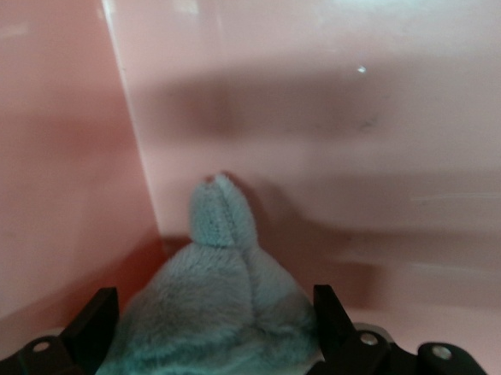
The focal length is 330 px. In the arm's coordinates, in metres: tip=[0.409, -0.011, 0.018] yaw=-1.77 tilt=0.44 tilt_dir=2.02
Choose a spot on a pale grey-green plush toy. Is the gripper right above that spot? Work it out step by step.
Pale grey-green plush toy: pixel (219, 307)
Going straight down, the gripper lands at: (234, 261)
Error right in the picture ≈ 0.014 m (measured in the arm's xy plane; from this camera angle, the point appears left of the landing spot)
Error up in the picture ≈ 0.018 m (measured in the arm's xy plane; from this camera angle, the point appears below the landing spot)
Picture right, in the arm's axes = (cos(yaw), sin(yaw)) = (cos(-1.77), sin(-1.77)) = (-0.198, -0.980)
Picture up, in the arm's axes = (-sin(yaw), cos(yaw)) = (0.980, -0.198)
Move = error right × picture right + error up × picture up = 0.014 × (-0.198, -0.980) + 0.018 × (0.980, -0.198) = (0.015, -0.017) m
Target = tip + move = (0.409, -0.011) + (0.015, -0.017) = (0.424, -0.028) m
Length of the move = √(0.015² + (-0.017)²) = 0.023 m
Lined up (within 0.02 m)? 0.023 ≥ 0.02, so no
